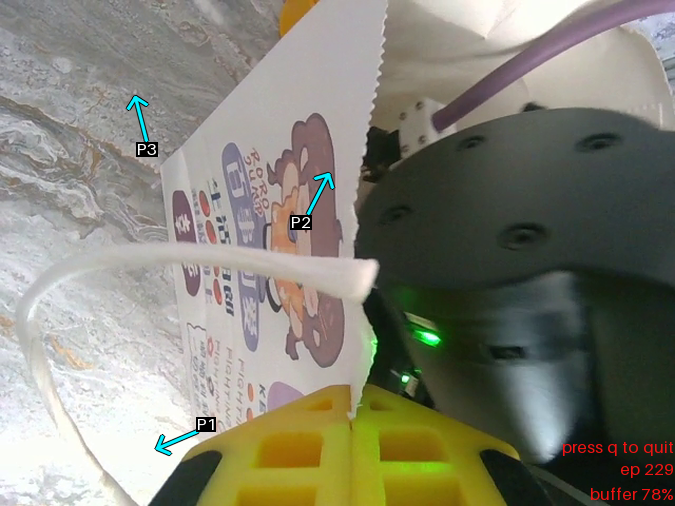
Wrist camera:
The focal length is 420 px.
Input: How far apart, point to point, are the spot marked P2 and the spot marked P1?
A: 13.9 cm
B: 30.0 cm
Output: B
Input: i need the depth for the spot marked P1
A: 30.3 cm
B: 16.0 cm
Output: A
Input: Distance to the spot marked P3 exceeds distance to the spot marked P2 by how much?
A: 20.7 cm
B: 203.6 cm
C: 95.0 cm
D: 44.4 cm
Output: A
